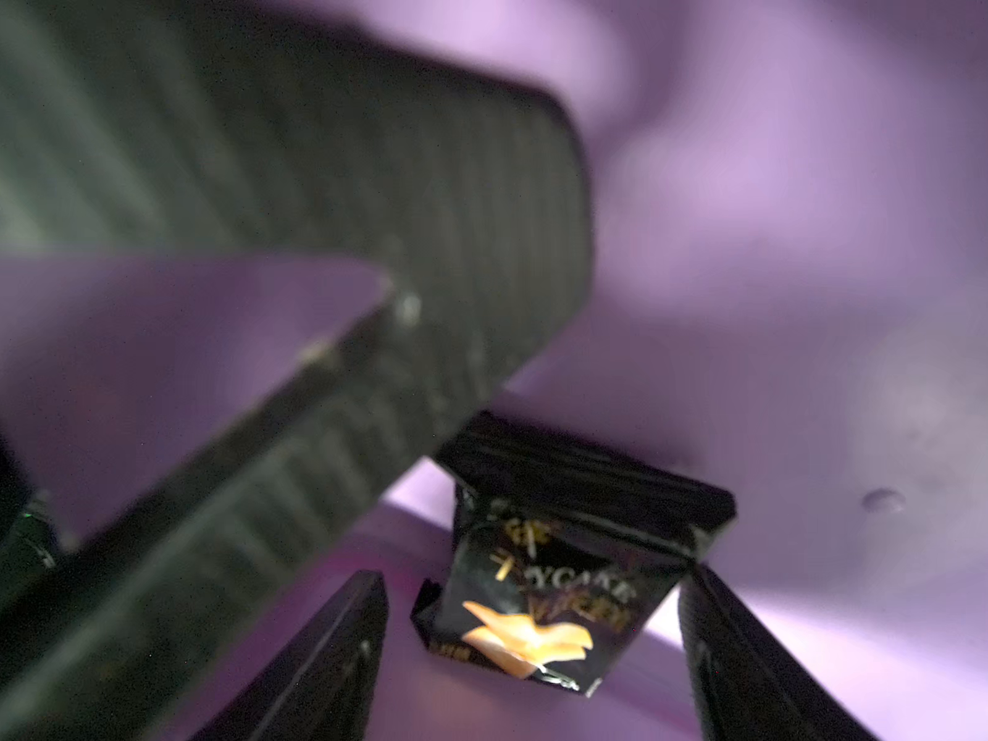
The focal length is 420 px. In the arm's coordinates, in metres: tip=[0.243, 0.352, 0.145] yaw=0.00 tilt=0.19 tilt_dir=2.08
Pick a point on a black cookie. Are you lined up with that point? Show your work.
Black cookie: at (565, 616)
Spot straight below the gripper: (536, 605)
Offset right in the picture ≈ 0.007 m
Offset up in the picture ≈ -0.003 m
Picture right, in the arm's axes = (cos(yaw), sin(yaw)) = (cos(0.00), sin(0.00)) = (1.000, 0.000)
Picture up, in the arm's axes = (-sin(yaw), cos(yaw)) = (0.000, 1.000)
Move = offset right × picture right + offset up × picture up = 0.007 × (1.000, 0.000) + (-0.003) × (0.000, 1.000) = (0.007, -0.003) m
Goal = tip + move = (0.243, 0.352) + (0.007, -0.003) = (0.250, 0.349) m
Distance to move = √(0.007² + (-0.003)²) = 0.008 m
Lined up (within 0.02 m)? 0.008 < 0.02, so yes
